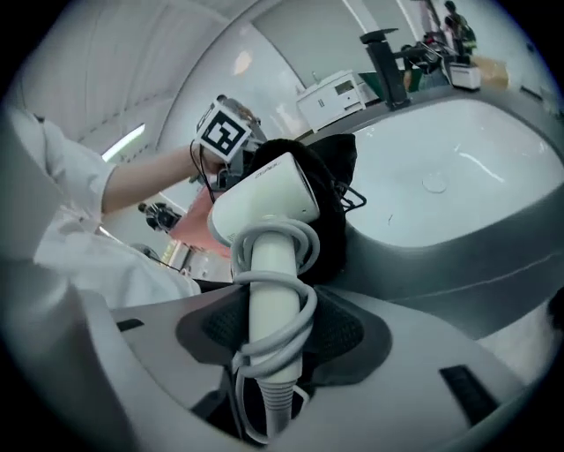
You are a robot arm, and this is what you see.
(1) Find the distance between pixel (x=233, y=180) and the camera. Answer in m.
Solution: 0.250
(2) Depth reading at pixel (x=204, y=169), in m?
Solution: 0.228
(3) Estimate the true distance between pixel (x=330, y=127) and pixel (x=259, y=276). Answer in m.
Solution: 0.418
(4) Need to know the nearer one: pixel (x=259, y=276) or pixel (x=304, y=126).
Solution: pixel (x=259, y=276)
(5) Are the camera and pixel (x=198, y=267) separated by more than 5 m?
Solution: nope
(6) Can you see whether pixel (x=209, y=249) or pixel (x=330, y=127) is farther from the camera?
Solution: pixel (x=209, y=249)
